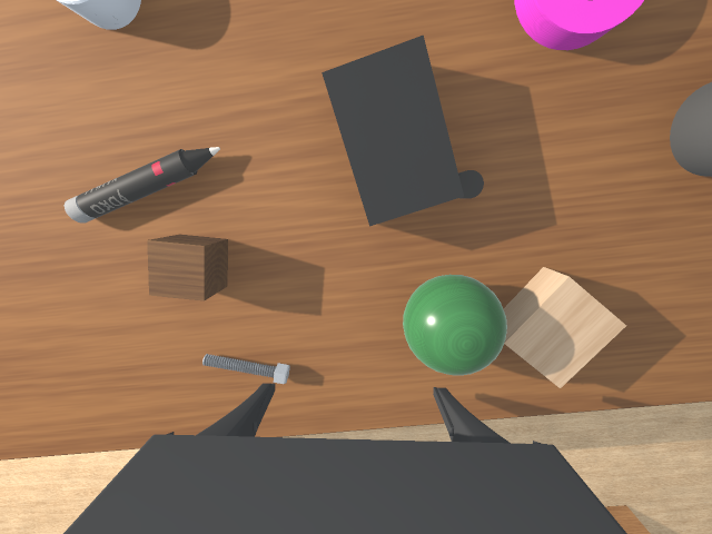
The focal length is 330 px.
The distance of the surface at 485,0 from the cube at 187,266 is about 22.1 centimetres.
The distance from the camera to the bolt at 249,366 is 22.1 centimetres.
The distance separating the cap at 471,184 and the bolt at 249,366 is roughly 18.2 centimetres.
The range offset of the marker at 137,184 beyond the ball at 455,325 is 3.0 centimetres.
